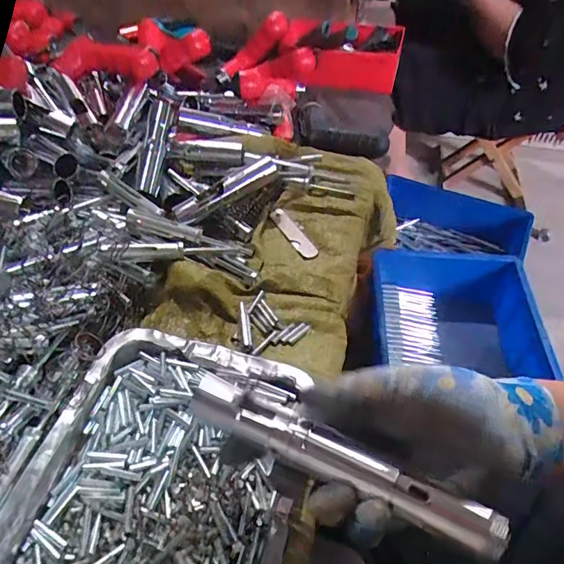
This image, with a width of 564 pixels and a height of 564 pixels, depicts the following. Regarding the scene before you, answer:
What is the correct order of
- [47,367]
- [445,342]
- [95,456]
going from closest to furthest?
1. [95,456]
2. [47,367]
3. [445,342]

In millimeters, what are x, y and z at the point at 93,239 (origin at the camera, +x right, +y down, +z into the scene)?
(-179, -41, 423)

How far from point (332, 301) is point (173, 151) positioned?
0.911ft

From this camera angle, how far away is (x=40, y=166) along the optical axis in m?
0.458

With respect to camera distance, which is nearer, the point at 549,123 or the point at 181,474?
the point at 181,474

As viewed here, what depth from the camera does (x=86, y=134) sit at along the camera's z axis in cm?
51.1

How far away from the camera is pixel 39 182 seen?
1.494ft

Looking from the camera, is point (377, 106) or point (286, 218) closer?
point (286, 218)

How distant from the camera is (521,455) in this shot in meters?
0.247

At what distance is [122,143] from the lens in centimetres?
51.2

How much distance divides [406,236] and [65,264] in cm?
111.9

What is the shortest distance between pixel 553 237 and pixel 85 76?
133.9 cm

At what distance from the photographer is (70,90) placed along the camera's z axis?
548 mm

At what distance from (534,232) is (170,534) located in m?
1.361

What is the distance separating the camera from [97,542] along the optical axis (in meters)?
0.289

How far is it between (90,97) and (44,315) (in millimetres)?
336

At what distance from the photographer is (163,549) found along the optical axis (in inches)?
11.46

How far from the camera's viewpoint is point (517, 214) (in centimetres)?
129.1

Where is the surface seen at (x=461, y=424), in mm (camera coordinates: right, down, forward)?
(97, 76, 239)

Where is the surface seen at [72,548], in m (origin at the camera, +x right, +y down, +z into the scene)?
(-0.136, 0.173, 0.289)

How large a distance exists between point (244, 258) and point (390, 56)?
437 mm

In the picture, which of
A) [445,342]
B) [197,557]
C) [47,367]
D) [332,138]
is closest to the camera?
[197,557]

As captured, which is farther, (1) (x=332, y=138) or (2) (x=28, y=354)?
(1) (x=332, y=138)
